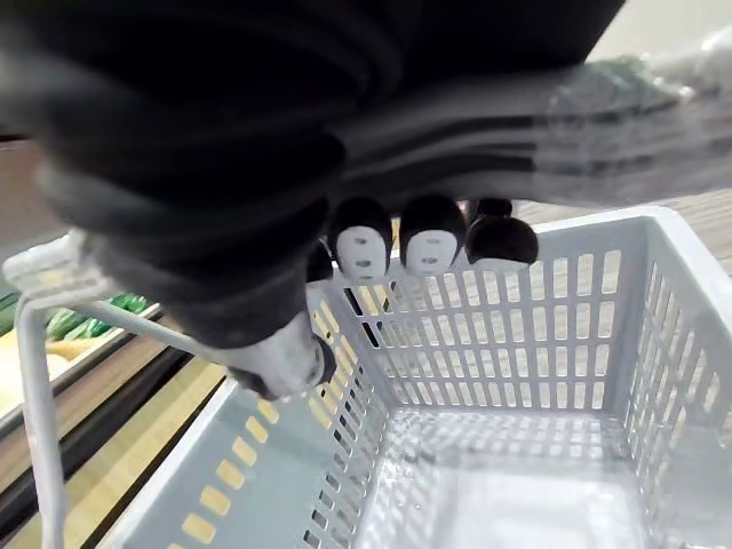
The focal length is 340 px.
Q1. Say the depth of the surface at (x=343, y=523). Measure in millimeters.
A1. Roughly 300 millimeters.

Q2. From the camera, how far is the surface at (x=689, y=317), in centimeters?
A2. Roughly 17.2 centimeters.

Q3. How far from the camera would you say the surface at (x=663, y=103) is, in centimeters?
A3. Roughly 6.2 centimeters.

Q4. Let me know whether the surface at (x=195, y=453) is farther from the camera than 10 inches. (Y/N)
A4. N.

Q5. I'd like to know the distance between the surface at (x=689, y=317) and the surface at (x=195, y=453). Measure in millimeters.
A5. Roughly 272 millimeters.

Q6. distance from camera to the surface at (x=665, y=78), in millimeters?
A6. Roughly 61 millimeters.

